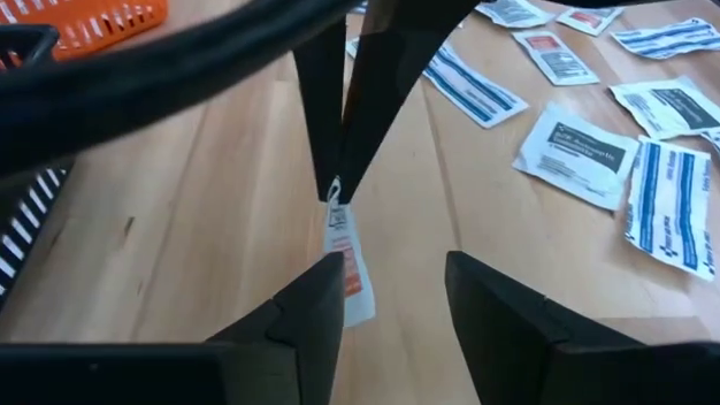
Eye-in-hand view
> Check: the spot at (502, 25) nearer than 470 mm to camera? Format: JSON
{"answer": true}
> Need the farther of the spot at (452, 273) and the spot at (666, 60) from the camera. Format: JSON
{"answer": "spot at (666, 60)"}
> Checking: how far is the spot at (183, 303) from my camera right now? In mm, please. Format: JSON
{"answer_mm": 137}
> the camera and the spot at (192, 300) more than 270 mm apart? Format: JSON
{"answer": false}
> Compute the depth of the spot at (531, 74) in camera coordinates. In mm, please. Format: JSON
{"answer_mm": 239}
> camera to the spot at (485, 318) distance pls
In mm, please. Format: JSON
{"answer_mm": 79}
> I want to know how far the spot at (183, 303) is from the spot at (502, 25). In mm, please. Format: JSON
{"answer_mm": 277}
